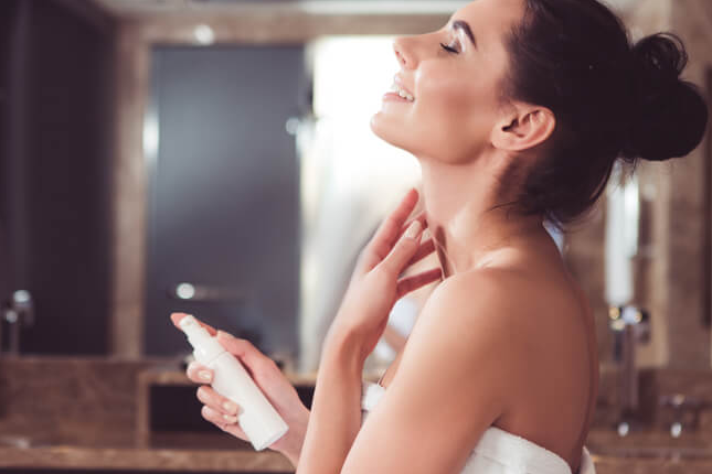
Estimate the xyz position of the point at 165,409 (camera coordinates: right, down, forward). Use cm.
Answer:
(-39, 36, 208)

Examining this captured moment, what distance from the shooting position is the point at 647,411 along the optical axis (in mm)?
2189

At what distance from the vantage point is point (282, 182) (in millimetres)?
4772

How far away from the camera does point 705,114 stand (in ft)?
2.64

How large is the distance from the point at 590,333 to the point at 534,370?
85 millimetres

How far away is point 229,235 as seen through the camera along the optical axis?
15.7 feet

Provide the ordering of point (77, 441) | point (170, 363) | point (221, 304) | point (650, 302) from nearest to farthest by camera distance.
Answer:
point (77, 441) → point (170, 363) → point (221, 304) → point (650, 302)

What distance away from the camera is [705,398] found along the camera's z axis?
2.18 meters

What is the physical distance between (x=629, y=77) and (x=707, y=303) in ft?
9.98

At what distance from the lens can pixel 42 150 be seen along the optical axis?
165 inches

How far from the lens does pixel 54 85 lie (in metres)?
4.32

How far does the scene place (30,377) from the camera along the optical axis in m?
2.24

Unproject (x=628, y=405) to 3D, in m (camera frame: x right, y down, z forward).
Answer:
(0.57, 0.35, 2.15)

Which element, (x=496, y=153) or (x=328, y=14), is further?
(x=328, y=14)

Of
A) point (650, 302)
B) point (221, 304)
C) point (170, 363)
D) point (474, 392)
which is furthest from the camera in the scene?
point (650, 302)

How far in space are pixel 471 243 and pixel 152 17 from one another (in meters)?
4.24

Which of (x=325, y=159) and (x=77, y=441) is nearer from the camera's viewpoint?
(x=77, y=441)

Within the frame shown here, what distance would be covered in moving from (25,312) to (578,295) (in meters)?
1.80

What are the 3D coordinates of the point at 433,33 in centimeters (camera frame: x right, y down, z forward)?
(6, -15, 78)

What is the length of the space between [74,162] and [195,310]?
163 cm

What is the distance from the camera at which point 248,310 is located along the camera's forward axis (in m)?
3.83

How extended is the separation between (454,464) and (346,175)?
4007 mm

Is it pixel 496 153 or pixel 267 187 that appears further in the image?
pixel 267 187
